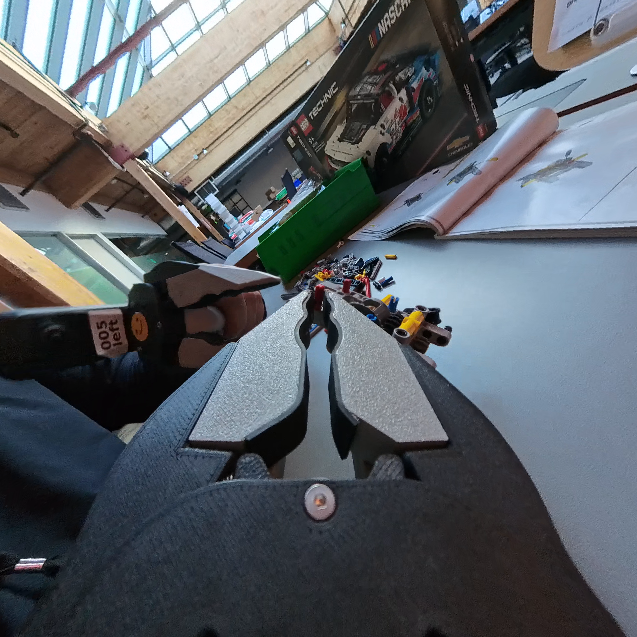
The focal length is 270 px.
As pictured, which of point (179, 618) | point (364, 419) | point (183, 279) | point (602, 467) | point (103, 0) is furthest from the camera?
point (103, 0)

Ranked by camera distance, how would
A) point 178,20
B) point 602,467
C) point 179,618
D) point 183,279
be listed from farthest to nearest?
point 178,20
point 183,279
point 602,467
point 179,618

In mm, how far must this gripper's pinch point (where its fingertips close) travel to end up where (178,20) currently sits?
6973

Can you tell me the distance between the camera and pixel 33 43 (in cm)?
344.7

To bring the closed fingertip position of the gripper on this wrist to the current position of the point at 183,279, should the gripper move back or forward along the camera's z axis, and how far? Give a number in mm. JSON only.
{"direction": "forward", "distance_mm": 48}

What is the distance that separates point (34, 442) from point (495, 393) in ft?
1.171

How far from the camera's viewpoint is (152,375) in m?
0.358

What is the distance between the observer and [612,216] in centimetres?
17.6

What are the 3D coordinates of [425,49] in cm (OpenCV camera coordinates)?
(16.4, -41.2, 40.9)

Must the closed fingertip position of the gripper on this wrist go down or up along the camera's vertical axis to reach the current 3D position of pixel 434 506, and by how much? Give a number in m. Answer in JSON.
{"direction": "down", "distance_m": 0.049}

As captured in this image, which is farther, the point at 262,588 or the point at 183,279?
the point at 183,279

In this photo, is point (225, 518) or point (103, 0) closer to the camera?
point (225, 518)

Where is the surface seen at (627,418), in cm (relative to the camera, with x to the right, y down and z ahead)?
(12.5, 4.0, 10.8)

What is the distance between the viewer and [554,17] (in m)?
0.289

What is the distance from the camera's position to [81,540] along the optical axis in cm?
4.9

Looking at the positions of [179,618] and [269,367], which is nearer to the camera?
[179,618]

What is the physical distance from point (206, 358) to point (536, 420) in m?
0.204

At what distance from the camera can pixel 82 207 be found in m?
4.754

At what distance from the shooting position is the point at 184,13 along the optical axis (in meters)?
4.462

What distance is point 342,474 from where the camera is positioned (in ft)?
0.557

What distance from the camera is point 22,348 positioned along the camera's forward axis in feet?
0.539

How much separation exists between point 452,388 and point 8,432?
1.110ft

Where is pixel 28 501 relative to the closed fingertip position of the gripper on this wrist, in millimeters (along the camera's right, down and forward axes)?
(-224, 156, 54)

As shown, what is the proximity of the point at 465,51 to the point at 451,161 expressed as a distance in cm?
14.8

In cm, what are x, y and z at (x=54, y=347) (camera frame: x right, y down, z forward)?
(-17.8, 1.9, 18.0)

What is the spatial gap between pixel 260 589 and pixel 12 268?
3.643 feet

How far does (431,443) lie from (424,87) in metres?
0.584
